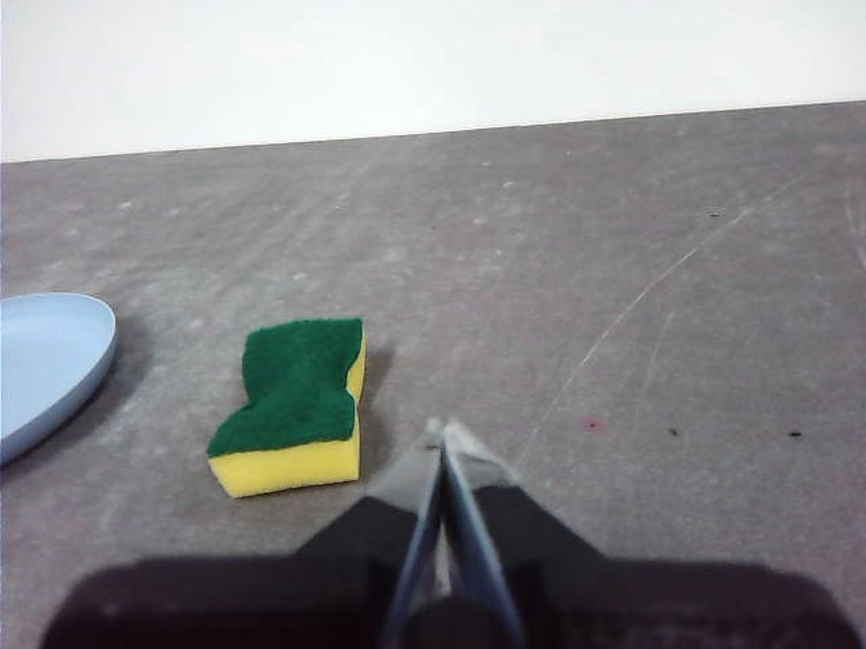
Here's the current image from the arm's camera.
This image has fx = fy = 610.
- Is the plate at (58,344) less than 0.2 metres away from the gripper tips or not? Yes or no?
- no
- Along the approach direction, how far is the sponge past the fingertips?
- ~0.124 metres
- Relative to where the hand is now, is the sponge left or right?
- left
